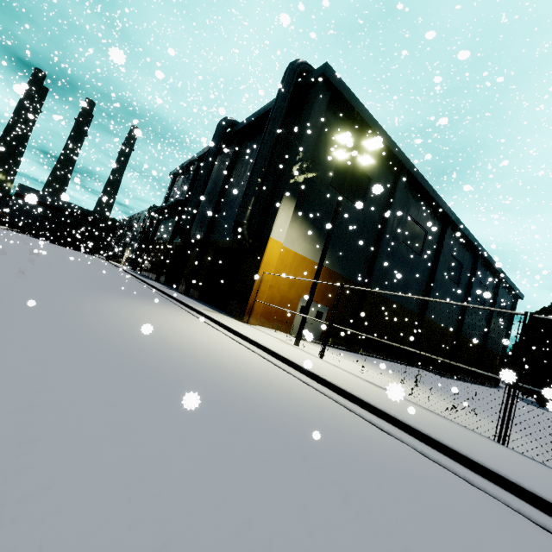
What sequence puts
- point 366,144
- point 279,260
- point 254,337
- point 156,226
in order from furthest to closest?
1. point 156,226
2. point 279,260
3. point 366,144
4. point 254,337

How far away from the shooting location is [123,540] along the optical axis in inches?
66.4

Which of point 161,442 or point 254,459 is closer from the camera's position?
point 161,442

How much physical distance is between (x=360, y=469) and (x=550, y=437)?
11885 millimetres

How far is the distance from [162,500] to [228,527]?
20.9 inches

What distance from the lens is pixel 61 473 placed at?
2035 millimetres

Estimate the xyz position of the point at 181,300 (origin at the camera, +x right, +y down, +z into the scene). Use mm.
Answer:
(-5646, 1470, 16500)

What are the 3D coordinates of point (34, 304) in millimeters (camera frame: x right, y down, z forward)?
(-5342, 619, 6094)

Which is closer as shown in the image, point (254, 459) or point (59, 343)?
point (254, 459)

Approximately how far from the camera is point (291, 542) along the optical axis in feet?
6.77

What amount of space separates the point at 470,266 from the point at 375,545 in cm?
3953

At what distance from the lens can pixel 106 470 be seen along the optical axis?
219 centimetres

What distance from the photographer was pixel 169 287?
26.6 m

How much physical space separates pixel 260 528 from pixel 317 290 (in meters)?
17.0

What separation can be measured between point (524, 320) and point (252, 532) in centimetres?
741

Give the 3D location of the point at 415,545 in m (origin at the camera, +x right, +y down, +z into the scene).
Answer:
(1.24, 2.39, 2.45)

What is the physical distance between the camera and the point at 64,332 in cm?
512

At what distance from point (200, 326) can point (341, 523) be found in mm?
9218

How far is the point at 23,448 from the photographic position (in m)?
2.16

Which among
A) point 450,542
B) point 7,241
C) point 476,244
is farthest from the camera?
point 476,244

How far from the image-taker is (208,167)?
80.6 feet

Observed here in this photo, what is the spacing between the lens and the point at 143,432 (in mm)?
2838

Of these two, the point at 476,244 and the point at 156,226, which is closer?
the point at 476,244
